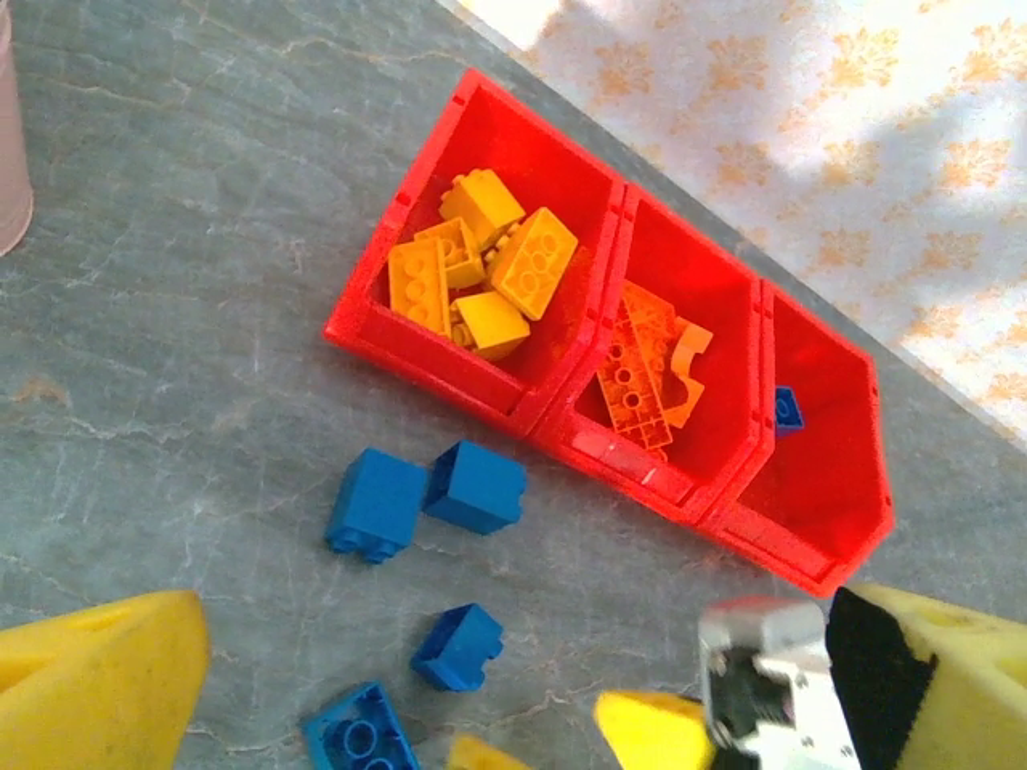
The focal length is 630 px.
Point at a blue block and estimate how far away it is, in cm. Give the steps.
Location: (475, 488)
Edge pixels: (432, 472), (518, 504)
Size in pixels = sqrt((518 - 432)^2 + (504 - 472)^2) = 92 px
True size ≈ 4.8 cm
Depth = focal length * true size / size in pixels = 630 * 4.8 / 92 = 32.9 cm
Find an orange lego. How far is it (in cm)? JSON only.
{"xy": [530, 257], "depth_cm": 36.5}
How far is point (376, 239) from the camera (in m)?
0.294
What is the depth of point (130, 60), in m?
0.347
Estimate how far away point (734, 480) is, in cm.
36.6
